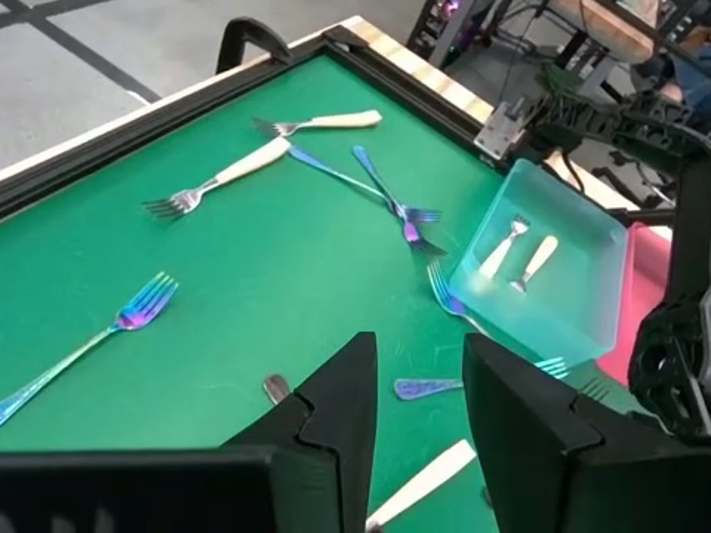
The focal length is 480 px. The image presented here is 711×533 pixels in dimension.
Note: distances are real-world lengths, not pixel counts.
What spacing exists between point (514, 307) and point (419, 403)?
0.150m

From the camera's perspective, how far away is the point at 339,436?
0.062 metres

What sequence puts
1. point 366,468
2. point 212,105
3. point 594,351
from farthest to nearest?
1. point 212,105
2. point 594,351
3. point 366,468

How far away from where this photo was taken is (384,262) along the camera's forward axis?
0.537 m

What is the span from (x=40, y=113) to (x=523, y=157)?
1546 mm

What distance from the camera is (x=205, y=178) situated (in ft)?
1.699

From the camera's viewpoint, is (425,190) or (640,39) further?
(640,39)

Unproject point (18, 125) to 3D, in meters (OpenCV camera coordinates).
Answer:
(-1.030, -0.432, 1.505)

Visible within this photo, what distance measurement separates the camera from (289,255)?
0.498 meters

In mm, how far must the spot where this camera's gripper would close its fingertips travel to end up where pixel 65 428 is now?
328

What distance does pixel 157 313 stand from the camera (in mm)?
410

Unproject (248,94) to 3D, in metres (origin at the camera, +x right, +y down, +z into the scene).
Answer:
(-0.139, -0.224, 0.631)

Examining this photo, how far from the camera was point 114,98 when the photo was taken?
1.716 m

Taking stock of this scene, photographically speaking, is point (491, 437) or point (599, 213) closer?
point (491, 437)

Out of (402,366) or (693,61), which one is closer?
(402,366)

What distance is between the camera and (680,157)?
0.364m

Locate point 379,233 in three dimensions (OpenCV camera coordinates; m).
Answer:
(0.029, -0.039, 0.563)

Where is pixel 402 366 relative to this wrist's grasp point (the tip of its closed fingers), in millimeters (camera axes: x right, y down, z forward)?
(31, 77, 354)

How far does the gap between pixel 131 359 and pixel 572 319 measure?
492 millimetres

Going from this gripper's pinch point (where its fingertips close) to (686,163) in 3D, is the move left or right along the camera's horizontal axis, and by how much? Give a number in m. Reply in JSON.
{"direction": "right", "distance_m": 0.241}

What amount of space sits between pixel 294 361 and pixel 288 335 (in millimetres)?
26

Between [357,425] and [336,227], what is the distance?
480 mm

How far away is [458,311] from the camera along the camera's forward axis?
0.528 metres

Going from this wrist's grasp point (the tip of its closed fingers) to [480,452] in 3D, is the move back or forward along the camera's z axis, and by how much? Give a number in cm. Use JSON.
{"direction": "back", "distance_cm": 1.7}

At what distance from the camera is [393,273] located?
533mm

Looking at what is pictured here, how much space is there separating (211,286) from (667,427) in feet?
1.197

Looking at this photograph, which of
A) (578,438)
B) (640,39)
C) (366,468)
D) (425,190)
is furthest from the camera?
(640,39)
